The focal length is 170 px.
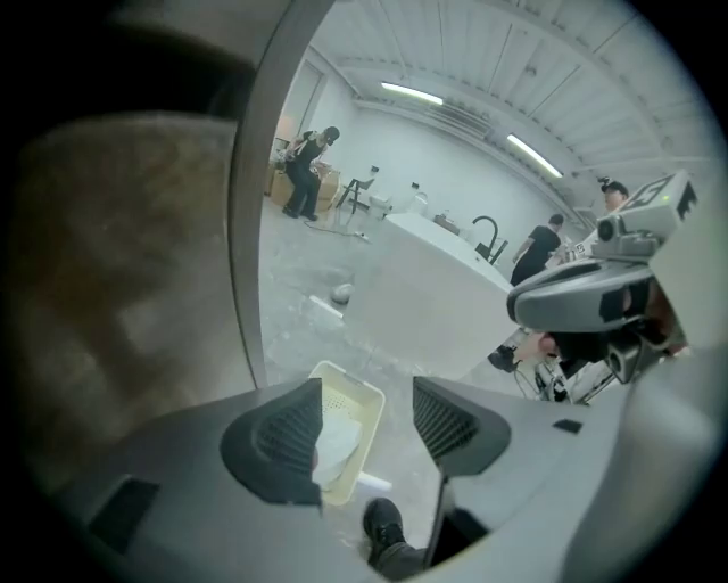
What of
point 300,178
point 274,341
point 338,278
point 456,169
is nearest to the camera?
point 274,341

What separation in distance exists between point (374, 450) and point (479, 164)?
4.860m

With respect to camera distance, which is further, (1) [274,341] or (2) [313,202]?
(2) [313,202]

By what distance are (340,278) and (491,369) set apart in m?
1.363

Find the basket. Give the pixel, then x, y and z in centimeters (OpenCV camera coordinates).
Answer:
(365, 424), at (-0.5, 44.4, 49.2)

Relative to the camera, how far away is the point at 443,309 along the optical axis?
69.1 centimetres

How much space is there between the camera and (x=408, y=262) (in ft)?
2.129

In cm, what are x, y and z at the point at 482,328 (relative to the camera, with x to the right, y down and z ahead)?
(51.6, 16.2, 67.1)

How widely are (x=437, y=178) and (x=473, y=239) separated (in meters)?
1.694

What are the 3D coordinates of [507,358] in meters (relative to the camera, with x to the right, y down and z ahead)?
(1.191, 0.558, 1.157)

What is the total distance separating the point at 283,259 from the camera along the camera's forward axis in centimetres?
115.1

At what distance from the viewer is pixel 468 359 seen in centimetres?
76.7

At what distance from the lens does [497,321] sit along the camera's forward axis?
2.086ft

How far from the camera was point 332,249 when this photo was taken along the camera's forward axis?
5.109 feet

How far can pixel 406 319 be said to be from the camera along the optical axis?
0.768 meters

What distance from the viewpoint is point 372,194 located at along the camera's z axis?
3675mm

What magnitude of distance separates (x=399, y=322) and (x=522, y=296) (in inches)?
27.96

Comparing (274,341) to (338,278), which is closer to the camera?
(274,341)
